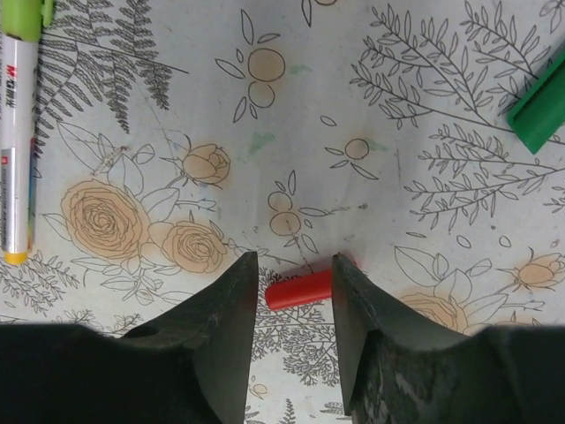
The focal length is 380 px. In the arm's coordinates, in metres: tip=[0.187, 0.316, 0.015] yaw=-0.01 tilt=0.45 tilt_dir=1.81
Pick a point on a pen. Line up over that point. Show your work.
Pen: at (18, 21)
Going straight down, the gripper lands at: (298, 244)
Offset right in the image ≈ -0.090 m
Offset up in the image ≈ 0.084 m
Image right, in the arm's axes = (cos(yaw), sin(yaw)) = (cos(-0.01), sin(-0.01)) = (1.000, -0.010)
Image up, in the arm's axes = (-sin(yaw), cos(yaw)) = (0.010, 1.000)
Move = offset right · image right + offset up · image up = -0.090 · (1.000, -0.010) + 0.084 · (0.010, 1.000) = (-0.089, 0.085) m
New position = tip + move = (0.187, 0.316) + (-0.089, 0.085) = (0.098, 0.401) m
Length of the move = √((-0.089)² + 0.085²) = 0.123 m
Lined up to begin with (within 0.02 m)? 0.123 ≥ 0.02, so no
